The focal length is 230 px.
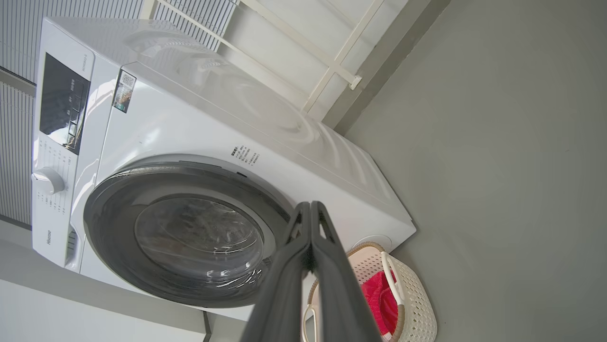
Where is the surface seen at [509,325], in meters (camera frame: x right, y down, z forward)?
(0.360, 0.235, 0.385)

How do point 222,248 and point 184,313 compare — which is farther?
point 184,313

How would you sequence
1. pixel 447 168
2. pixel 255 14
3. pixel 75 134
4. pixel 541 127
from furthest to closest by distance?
pixel 255 14, pixel 447 168, pixel 541 127, pixel 75 134

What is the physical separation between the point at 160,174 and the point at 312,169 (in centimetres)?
29.0

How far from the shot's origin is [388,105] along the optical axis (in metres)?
1.07

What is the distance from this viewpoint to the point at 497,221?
47.7cm

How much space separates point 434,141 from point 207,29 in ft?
4.13

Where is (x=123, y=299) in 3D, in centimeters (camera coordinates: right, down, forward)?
(-134.9, 81.6, 170.0)

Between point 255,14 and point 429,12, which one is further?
point 255,14

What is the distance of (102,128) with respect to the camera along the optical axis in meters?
0.41

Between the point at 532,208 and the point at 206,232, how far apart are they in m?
0.74

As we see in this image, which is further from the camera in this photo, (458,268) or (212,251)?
(212,251)

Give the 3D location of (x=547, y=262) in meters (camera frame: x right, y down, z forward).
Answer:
(0.420, 0.124, 0.378)

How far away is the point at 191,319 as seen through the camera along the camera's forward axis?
6.485 ft

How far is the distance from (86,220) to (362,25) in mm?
1353

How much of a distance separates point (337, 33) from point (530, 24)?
894 mm

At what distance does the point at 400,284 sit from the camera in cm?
46.0

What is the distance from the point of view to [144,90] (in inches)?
14.99

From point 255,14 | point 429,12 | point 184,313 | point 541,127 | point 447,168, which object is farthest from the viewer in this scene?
point 184,313

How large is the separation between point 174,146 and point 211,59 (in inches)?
14.93

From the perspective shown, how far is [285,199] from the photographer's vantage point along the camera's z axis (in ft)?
1.70

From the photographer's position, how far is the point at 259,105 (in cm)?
60.5

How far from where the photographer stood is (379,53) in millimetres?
1229
